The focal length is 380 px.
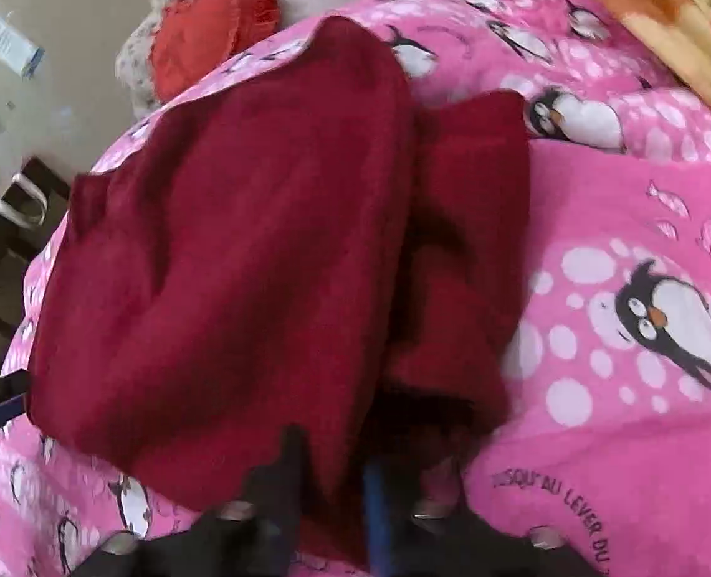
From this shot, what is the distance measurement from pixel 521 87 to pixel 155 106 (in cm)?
107.6

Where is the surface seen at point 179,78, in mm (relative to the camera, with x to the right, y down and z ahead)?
(-352, -459, 662)

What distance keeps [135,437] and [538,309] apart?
0.175 meters

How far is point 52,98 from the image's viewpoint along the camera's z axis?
1121 millimetres

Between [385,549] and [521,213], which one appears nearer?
[385,549]

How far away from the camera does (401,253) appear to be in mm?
126

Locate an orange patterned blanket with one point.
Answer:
(695, 22)

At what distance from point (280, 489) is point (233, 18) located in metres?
0.754

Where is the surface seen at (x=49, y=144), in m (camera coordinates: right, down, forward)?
(-1.410, -0.758, 1.306)

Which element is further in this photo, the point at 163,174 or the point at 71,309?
the point at 71,309

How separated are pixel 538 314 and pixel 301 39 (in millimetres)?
272

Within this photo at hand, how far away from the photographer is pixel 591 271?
0.115 meters

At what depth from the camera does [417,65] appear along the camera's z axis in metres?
0.201

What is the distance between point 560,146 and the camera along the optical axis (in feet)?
0.532

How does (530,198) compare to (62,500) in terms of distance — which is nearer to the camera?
(530,198)

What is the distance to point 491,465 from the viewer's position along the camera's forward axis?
10.3 cm

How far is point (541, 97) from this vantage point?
0.163 metres

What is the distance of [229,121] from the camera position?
0.214 metres
